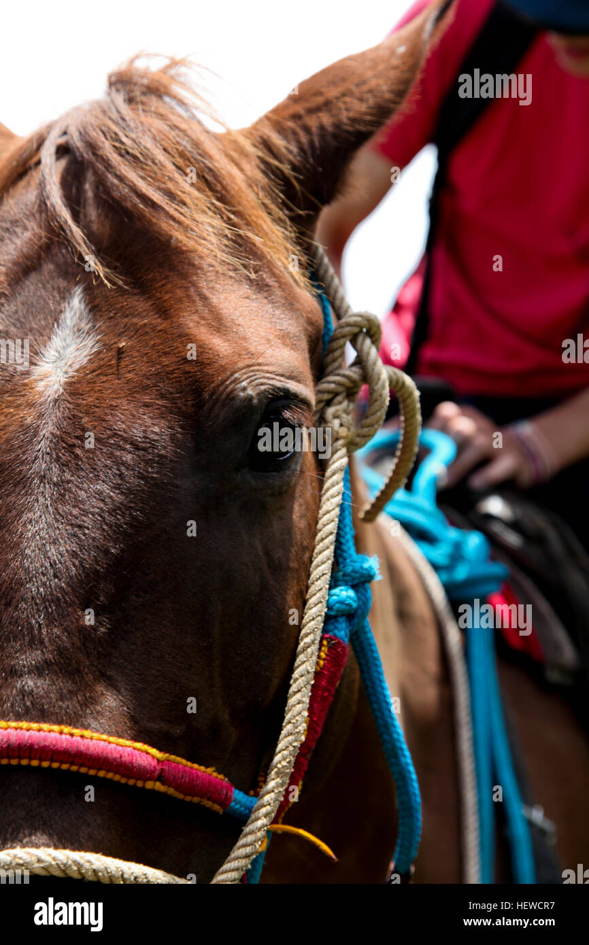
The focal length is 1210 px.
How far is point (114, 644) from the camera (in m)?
0.801
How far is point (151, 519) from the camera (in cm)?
81.0
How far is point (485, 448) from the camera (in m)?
1.314
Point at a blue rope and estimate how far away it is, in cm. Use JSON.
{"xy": [367, 656], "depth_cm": 95.0}
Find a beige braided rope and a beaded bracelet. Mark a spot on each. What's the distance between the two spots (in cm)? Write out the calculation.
Beige braided rope: at (458, 707), depth ~ 112.7 cm
Beaded bracelet: at (534, 450), depth ~ 130.6 cm
Offset in the image plane ~ 26.5 cm
Depth offset = 130.6 - 112.7 = 17.9 cm
Total distance = sqrt(offset in the image plane**2 + depth offset**2) = sqrt(26.5**2 + 17.9**2) = 32.0 cm
